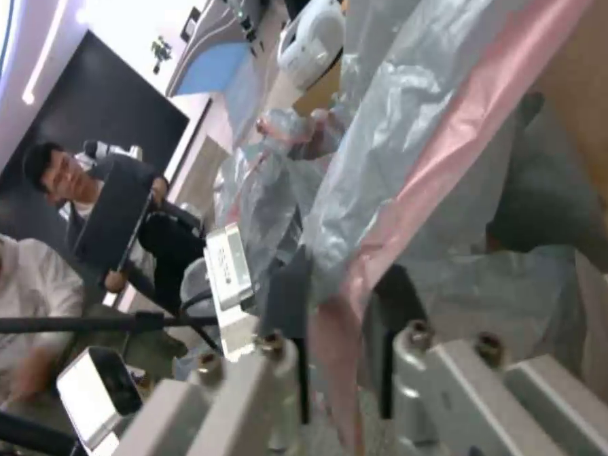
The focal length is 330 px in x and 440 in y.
1. How far back from the lens is point (174, 32)?
18.1 feet
2. What's the camera depth reading for point (322, 93)?
3.7 feet
3. Is point (290, 184) nearer the camera than point (159, 53), or is it the reverse?
point (290, 184)
4. Checking: how far is point (129, 32) from my camera right now?
17.4 feet
5. Guess how far point (184, 20) is from the lens.
18.1 feet
6. I need the actual distance from point (184, 20) to point (159, 53), not the on-screen one.
1.9 feet
7. Along the viewing direction, how far away is point (159, 109)?
18.9 feet
